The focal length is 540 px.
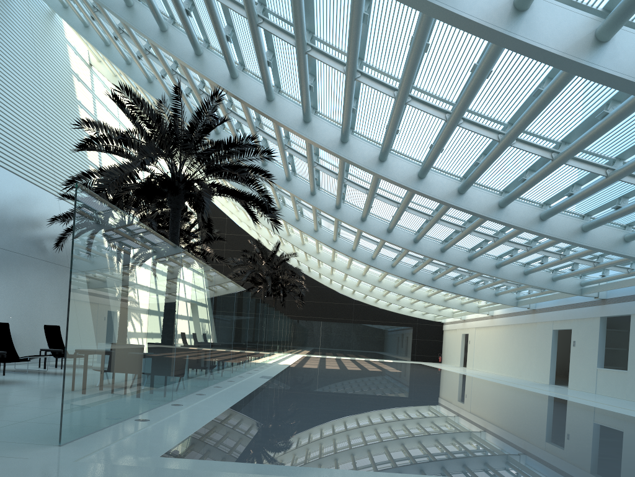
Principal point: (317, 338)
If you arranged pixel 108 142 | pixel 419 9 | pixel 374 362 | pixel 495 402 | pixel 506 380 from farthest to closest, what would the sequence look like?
pixel 374 362 > pixel 506 380 > pixel 495 402 > pixel 108 142 > pixel 419 9

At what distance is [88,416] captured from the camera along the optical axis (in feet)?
19.8

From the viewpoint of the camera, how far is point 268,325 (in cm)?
2419

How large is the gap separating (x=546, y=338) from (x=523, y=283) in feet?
18.6

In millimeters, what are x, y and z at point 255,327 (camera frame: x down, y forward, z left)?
(-425, 19789, 2258)

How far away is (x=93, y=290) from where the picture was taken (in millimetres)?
5951

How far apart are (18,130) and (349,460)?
667 inches

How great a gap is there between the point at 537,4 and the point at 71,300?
233 inches

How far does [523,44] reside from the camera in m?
6.00

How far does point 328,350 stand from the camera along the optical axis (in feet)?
137

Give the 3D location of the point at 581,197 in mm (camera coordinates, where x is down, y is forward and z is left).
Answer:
(-2661, 10186, -4983)

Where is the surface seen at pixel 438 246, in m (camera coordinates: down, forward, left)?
(-3.10, 18.16, -4.05)

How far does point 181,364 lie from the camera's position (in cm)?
979

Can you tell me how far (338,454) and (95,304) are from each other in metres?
3.19

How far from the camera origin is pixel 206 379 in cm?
1196

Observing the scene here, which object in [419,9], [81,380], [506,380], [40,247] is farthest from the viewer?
[506,380]

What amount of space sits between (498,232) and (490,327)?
646 inches

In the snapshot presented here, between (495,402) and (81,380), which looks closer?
(81,380)

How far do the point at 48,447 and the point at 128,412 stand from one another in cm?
194

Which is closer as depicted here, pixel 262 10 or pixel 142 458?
pixel 142 458

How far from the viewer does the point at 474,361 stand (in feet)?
110

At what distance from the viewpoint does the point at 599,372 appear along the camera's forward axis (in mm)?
18212

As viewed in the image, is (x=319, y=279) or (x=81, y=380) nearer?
(x=81, y=380)
